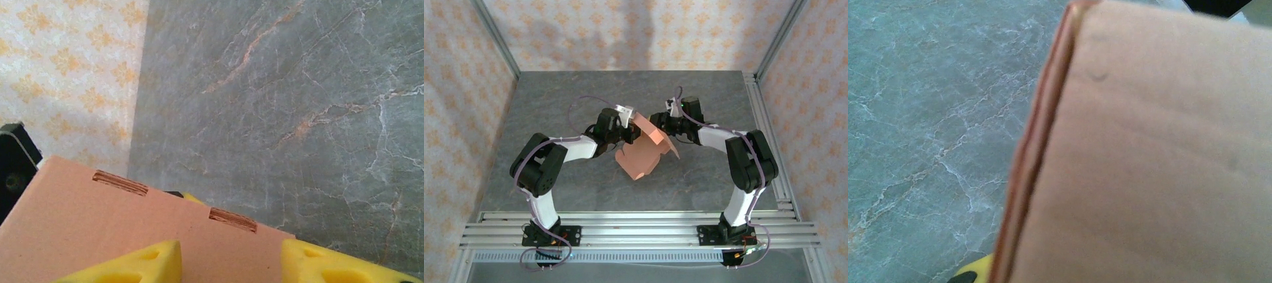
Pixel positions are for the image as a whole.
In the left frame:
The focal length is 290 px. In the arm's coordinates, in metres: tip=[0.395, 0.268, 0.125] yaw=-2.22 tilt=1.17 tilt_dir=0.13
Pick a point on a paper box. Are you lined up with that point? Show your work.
Paper box: at (102, 213)
Where the gripper would land if it went straight down: (402, 240)
Offset right in the picture ~ -0.024 m
Offset up in the picture ~ 0.013 m
Picture right, in the arm's axes = (cos(yaw), sin(yaw)) = (cos(-2.22), sin(-2.22)) = (-0.605, -0.797)
Picture up, in the arm's axes = (-sin(yaw), cos(yaw)) = (0.797, -0.605)
Move = offset right * picture right + offset up * picture up = -0.024 * (-0.605, -0.797) + 0.013 * (0.797, -0.605) = (0.025, 0.011) m
New position = tip + move = (0.395, 0.268) + (0.025, 0.011) = (0.420, 0.279) m
Length of the move = sqrt(0.025**2 + 0.011**2) = 0.027 m
Lined up (within 0.02 m)? 0.027 >= 0.02, so no
